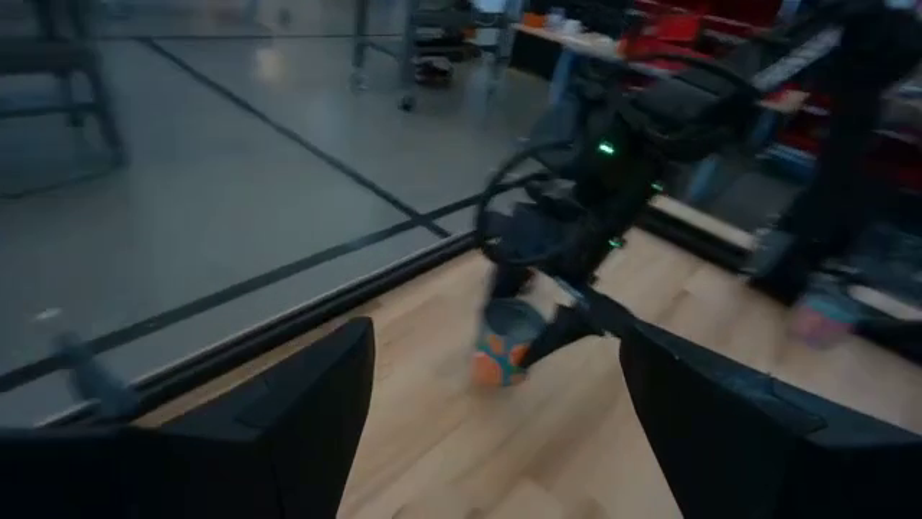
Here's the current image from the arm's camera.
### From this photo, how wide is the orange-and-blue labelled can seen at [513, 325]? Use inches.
1.8 in

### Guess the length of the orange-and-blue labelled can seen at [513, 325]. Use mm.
89 mm

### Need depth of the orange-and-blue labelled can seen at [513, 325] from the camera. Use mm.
441 mm

